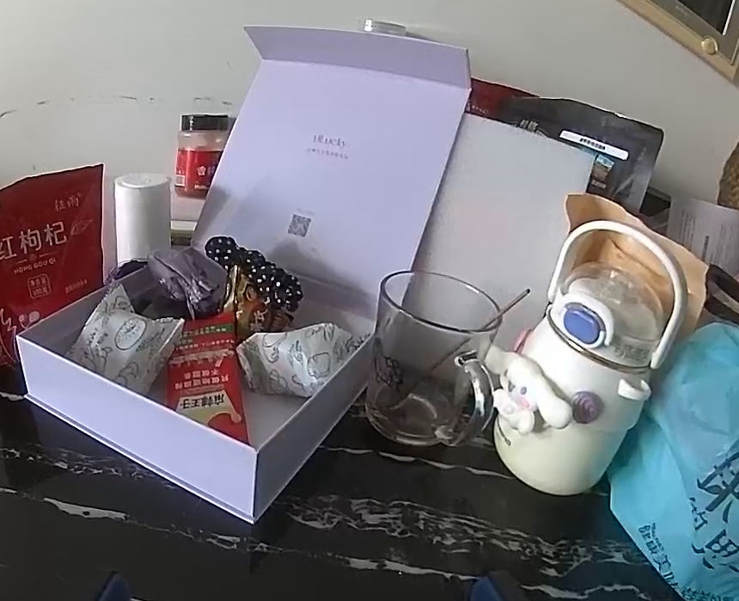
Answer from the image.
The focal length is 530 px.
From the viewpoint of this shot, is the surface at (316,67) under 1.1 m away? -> yep
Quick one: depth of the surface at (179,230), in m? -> 0.656 m
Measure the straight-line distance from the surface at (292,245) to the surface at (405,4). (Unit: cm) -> 37.5 cm
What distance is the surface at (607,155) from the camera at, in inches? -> 18.5 in
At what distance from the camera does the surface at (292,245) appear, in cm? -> 49.5 cm
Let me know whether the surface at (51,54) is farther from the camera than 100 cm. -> nope
